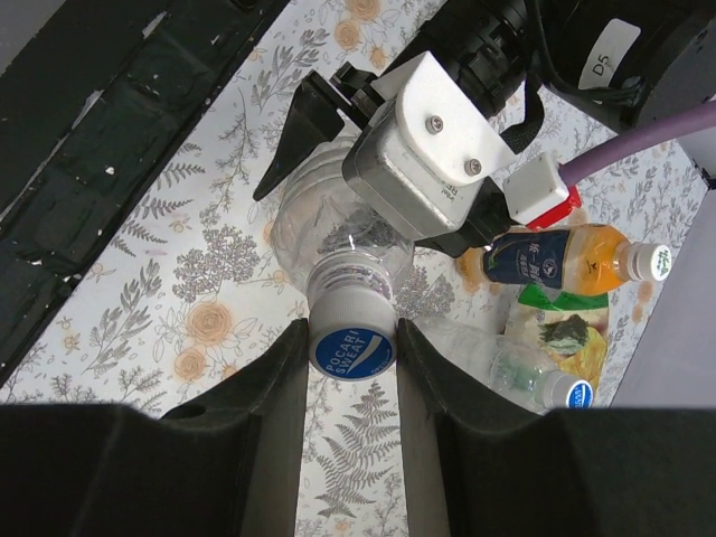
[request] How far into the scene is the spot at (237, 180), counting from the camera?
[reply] The camera is 40.8 cm from the spot at (237, 180).
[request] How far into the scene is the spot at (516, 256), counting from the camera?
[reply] The camera is 43.8 cm from the spot at (516, 256).
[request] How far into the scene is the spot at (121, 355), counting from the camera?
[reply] The camera is 37.7 cm from the spot at (121, 355).
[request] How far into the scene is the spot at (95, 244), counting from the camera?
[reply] The camera is 36.4 cm from the spot at (95, 244).
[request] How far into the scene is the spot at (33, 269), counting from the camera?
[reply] The camera is 34.6 cm from the spot at (33, 269).
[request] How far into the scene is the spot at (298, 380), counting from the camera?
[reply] The camera is 9.2 cm from the spot at (298, 380).
